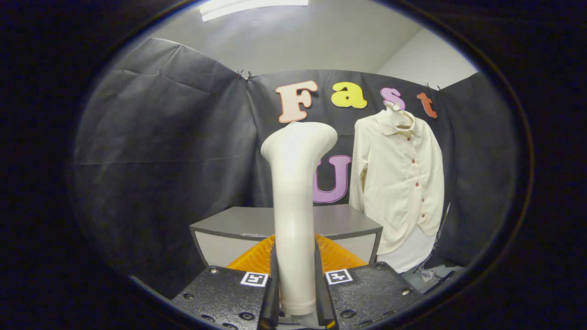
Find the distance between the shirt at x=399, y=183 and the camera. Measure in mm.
About 448 millimetres from the camera.
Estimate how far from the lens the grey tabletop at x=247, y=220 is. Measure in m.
Around 0.453 metres.
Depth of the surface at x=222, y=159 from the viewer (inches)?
Around 25.2 inches.
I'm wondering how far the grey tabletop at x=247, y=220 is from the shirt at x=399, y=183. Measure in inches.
Around 21.5 inches.
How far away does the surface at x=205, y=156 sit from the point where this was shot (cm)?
Roughly 56.4 centimetres.
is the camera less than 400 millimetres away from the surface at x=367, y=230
Yes
